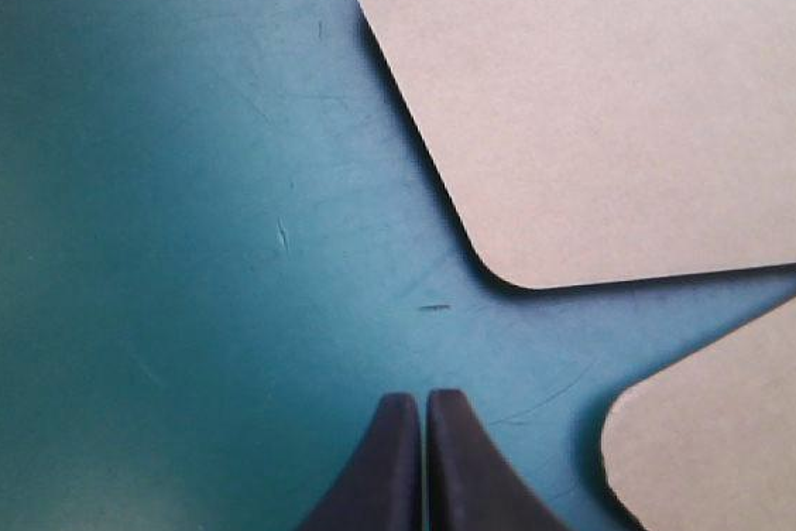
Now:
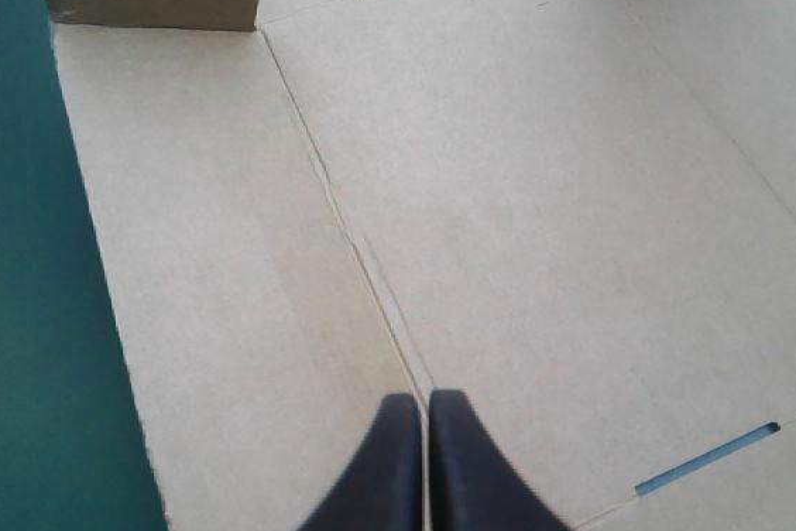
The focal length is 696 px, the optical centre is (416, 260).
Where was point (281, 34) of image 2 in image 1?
out of view
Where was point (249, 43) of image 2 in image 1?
out of view
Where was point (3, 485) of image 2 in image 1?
out of view
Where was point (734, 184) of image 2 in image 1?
out of view
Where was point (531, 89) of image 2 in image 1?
out of view
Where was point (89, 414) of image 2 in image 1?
out of view
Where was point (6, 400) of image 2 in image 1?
out of view
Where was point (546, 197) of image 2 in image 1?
out of view
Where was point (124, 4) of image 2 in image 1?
out of view
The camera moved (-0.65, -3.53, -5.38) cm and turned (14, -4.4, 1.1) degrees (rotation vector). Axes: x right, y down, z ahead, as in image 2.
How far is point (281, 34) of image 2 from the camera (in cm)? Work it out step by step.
Same point in image 1: out of view, so can't triangulate
Depth ≈ 36.9 cm
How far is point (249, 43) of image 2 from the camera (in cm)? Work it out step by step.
Same point in image 1: out of view, so can't triangulate
Depth ≈ 36.3 cm
